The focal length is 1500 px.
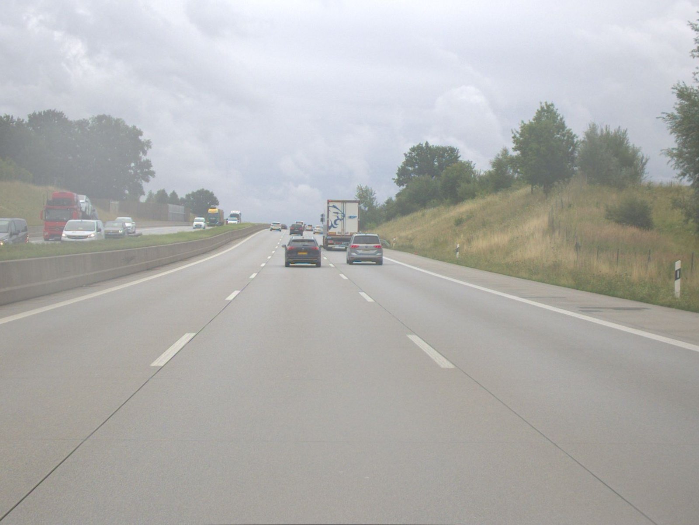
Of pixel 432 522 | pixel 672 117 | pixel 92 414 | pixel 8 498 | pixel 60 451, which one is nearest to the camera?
pixel 432 522

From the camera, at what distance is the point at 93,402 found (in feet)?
45.5

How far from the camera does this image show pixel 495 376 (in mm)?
16970

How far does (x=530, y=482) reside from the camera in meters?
9.54

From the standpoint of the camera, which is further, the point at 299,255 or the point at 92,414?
the point at 299,255

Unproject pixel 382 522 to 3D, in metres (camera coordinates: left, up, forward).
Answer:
(-0.18, -1.40, 8.14)

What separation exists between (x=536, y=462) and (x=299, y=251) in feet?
194

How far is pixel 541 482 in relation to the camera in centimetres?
961

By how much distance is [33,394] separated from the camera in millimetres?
14302

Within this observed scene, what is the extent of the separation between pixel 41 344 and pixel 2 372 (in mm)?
4157

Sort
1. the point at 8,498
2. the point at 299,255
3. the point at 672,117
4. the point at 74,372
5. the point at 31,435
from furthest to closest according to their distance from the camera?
the point at 299,255 → the point at 672,117 → the point at 74,372 → the point at 31,435 → the point at 8,498

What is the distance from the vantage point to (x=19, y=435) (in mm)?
11468

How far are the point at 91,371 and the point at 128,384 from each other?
1.52m

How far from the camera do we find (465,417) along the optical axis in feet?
43.1

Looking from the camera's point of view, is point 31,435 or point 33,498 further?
point 31,435

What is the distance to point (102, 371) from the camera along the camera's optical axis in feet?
55.5

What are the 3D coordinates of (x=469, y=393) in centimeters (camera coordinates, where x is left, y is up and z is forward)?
(-120, -131, 1507)

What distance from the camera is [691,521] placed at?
831cm

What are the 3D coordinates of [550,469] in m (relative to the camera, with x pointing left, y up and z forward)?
(-1.36, -1.39, 10.15)

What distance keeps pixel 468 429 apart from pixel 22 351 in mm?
9076

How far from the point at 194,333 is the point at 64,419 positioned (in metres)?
11.2

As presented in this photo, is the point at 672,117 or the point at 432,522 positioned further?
the point at 672,117

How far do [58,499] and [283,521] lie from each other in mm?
1487
